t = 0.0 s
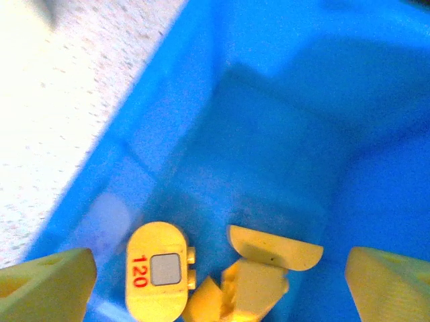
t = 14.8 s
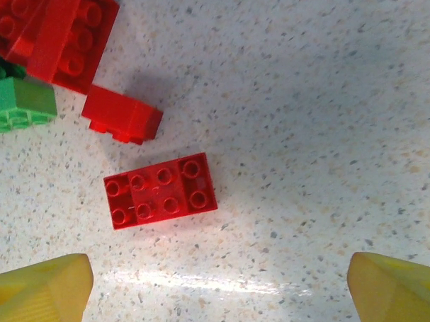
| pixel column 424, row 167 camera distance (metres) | 0.14 |
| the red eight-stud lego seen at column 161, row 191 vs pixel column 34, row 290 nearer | pixel column 34, row 290 |
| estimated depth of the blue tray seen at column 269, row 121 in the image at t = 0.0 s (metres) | 0.22 |
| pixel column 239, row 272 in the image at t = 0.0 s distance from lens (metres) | 0.17 |
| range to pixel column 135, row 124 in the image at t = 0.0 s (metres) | 0.14 |
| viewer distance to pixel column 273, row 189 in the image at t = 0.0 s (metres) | 0.21 |
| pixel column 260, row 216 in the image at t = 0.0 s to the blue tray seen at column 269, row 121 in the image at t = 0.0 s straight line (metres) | 0.08 |
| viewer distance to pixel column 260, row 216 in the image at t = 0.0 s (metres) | 0.21 |
